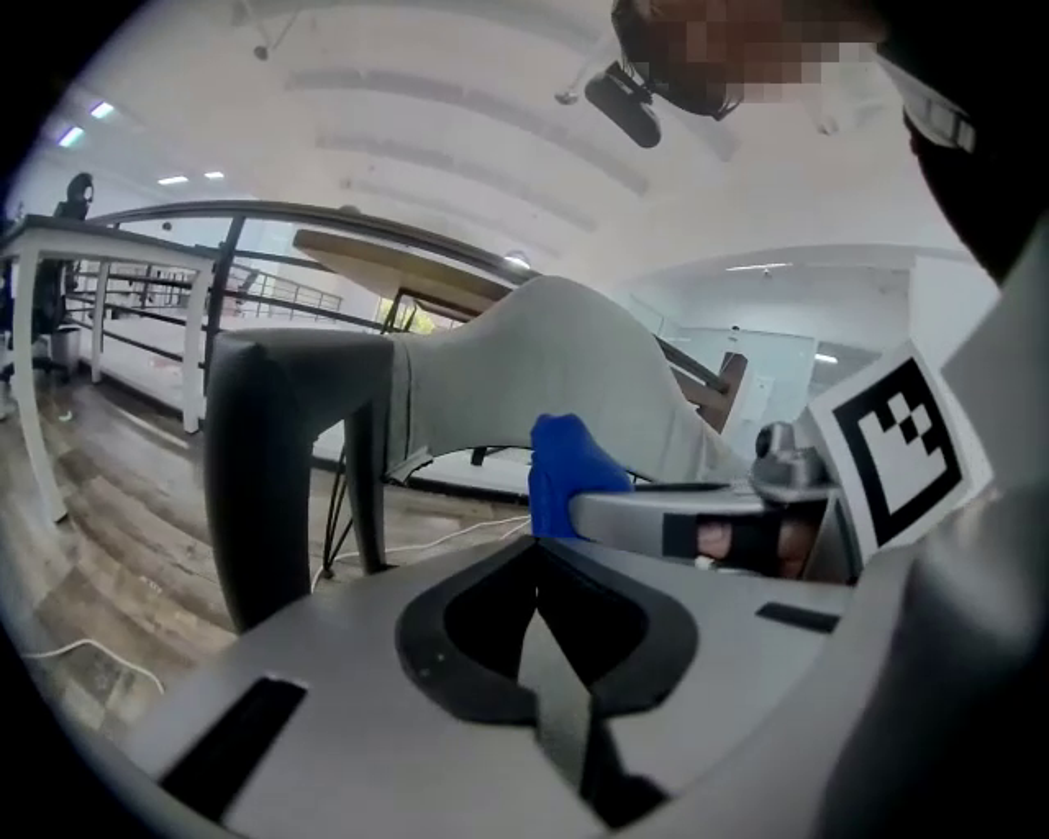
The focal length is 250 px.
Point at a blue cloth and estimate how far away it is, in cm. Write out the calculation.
Pixel: (569, 464)
Endpoints: (530, 476), (628, 476)
Size in pixels = 628 - 530 = 98 px
True size ≈ 6.3 cm
Distance from the camera = focal length × true size / size in pixels = 250 × 6.3 / 98 = 16.1 cm
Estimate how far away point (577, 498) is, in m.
0.136
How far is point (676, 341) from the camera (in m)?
4.020
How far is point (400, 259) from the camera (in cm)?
29.2
